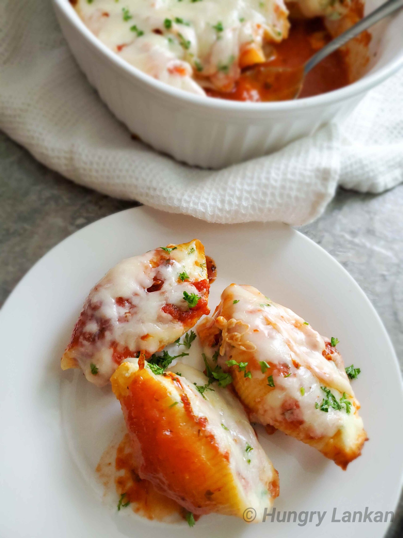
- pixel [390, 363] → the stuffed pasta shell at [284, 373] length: 45 mm.
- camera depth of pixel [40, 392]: 252 mm.
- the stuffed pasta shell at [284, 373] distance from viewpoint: 244 mm.
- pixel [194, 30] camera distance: 269 mm.
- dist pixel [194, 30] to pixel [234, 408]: 148 mm.
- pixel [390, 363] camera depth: 260 mm.
